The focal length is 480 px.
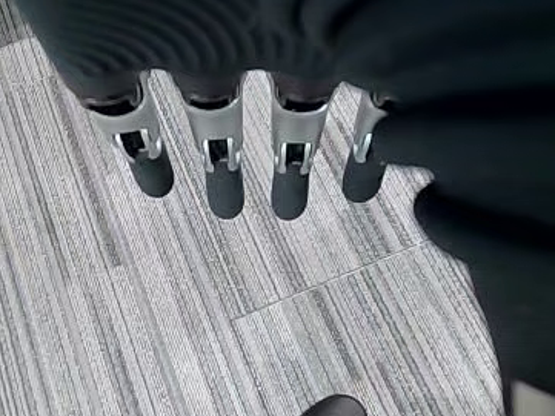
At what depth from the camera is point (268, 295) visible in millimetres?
572

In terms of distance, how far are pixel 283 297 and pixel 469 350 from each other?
0.223 meters

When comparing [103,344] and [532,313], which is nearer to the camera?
[532,313]

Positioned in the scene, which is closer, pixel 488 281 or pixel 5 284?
pixel 488 281

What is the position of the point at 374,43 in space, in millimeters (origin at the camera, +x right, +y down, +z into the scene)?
(13, -21, 67)

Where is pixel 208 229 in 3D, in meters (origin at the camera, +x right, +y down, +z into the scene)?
(-0.088, 0.028, 0.607)

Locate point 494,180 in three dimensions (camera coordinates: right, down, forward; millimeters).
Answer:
(29, -3, 67)

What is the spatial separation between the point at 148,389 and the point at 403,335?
30.5 cm

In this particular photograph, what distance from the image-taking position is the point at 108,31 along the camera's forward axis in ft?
0.269

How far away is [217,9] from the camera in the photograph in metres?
0.076

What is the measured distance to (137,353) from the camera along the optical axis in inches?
21.58

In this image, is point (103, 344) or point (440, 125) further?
point (103, 344)

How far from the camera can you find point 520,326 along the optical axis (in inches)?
3.09

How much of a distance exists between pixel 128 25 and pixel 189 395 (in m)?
0.518

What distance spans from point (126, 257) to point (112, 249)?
0.021 meters

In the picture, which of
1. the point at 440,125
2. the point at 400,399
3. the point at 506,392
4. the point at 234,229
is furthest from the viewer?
the point at 234,229

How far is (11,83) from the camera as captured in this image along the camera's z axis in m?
0.697

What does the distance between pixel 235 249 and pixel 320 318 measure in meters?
0.136

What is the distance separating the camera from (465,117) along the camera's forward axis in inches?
2.53

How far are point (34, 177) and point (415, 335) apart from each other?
0.527 meters

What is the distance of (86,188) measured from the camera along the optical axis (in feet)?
2.075

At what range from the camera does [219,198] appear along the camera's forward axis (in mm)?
182

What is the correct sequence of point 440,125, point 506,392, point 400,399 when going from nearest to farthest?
point 440,125, point 506,392, point 400,399
